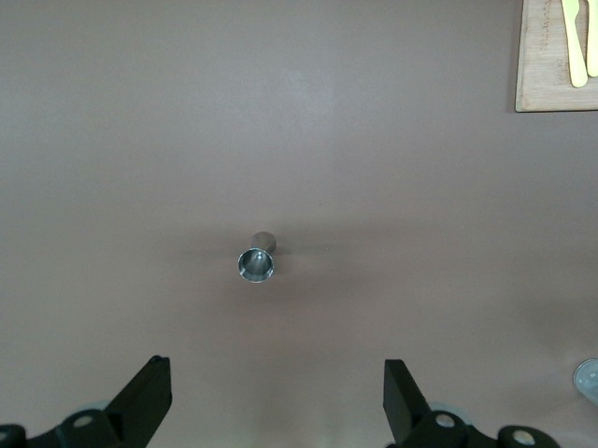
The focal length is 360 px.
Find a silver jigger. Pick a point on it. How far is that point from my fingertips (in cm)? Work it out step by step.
Where the fingertips would meet: at (279, 364), depth ≈ 16.4 cm
Silver jigger: at (256, 265), depth ≈ 50.1 cm
Ahead = object depth - fingertip depth = 50.1 - 16.4 = 33.7 cm
Right of the fingertips ≈ -5.3 cm
Down from the fingertips ≈ -1.0 cm
Distance = sqrt(ahead^2 + right^2 + down^2) = sqrt(33.7^2 + (-5.3)^2 + (-1.0)^2) = 34.1 cm
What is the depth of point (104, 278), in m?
0.602
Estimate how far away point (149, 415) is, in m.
0.132
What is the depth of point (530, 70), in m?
0.528
